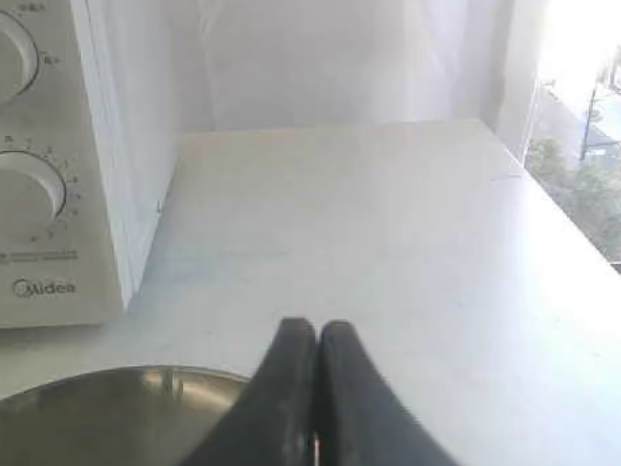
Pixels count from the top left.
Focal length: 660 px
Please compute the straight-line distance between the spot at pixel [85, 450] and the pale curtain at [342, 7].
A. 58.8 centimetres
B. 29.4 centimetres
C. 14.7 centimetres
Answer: A
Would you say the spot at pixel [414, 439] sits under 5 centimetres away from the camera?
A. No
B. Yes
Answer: A
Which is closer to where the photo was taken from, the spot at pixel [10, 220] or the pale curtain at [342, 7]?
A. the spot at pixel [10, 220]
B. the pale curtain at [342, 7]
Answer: A
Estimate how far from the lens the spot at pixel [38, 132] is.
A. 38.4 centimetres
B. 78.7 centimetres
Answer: A
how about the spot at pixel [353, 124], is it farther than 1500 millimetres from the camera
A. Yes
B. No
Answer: B
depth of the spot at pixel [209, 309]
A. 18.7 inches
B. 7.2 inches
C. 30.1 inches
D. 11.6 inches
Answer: A
